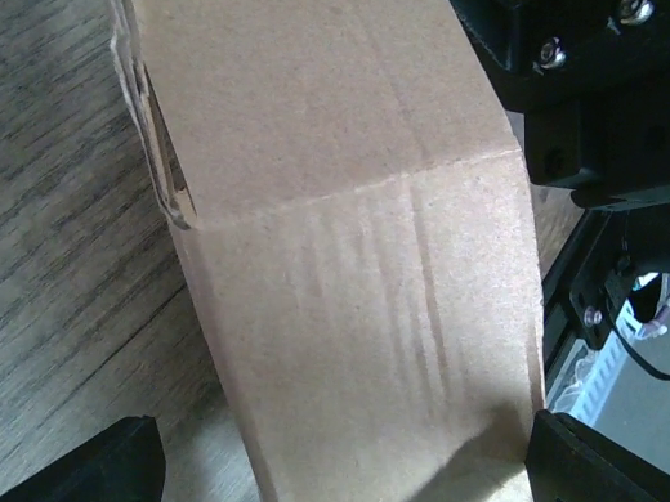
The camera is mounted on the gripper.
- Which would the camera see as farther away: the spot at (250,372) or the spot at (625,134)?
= spot at (625,134)
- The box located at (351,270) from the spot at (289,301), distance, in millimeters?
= 10
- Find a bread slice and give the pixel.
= Bread slice not visible.
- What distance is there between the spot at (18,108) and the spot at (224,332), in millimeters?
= 143
